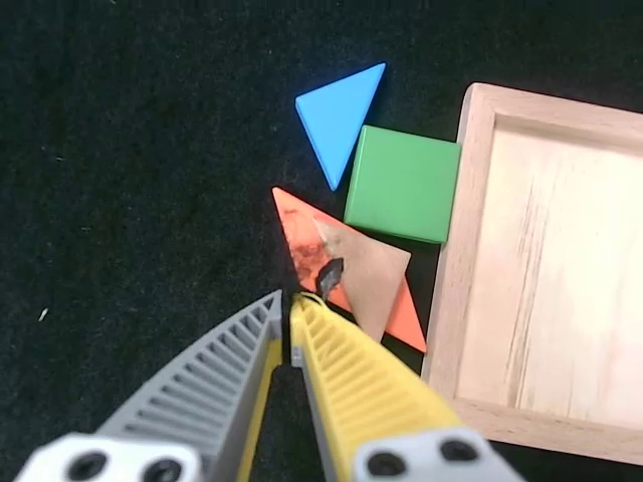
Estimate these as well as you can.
The blue triangle @ x=337, y=111 has a depth from the camera of six inches.
The wooden tray @ x=452, y=252 and the green square @ x=402, y=183 sit about one inch from each other.
Relative to the camera, the orange triangle @ x=347, y=276 sits at a depth of six inches.
The green square @ x=402, y=183 is at a depth of six inches.
The blue triangle @ x=337, y=111 and the point at x=403, y=349 are three inches apart.
From where the picture was taken, the point at x=40, y=273 is about six inches away.
The depth of the point at x=519, y=64 is six inches.
